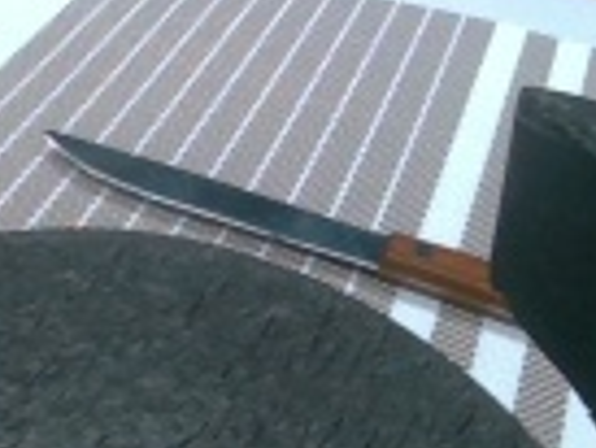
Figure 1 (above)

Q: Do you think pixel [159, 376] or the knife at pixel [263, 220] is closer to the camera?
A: Pixel [159, 376].
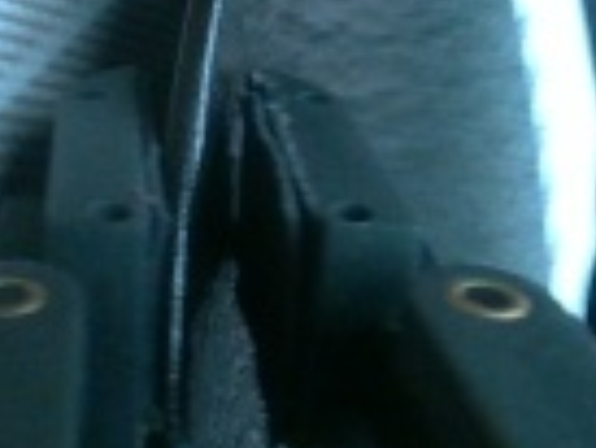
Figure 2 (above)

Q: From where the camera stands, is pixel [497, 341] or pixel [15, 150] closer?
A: Pixel [497, 341].
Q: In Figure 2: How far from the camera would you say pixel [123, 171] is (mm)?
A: Approximately 81 millimetres.
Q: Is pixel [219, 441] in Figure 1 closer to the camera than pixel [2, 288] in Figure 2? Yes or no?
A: No.
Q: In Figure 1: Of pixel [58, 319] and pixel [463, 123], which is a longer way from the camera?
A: Pixel [463, 123].
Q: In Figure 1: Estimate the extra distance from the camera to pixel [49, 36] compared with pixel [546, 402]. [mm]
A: Approximately 85 millimetres.
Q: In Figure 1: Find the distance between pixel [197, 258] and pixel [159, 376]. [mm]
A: Approximately 31 millimetres.
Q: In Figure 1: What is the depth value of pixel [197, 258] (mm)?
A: Approximately 234 millimetres.
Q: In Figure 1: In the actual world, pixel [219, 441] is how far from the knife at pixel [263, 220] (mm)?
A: Approximately 81 millimetres.
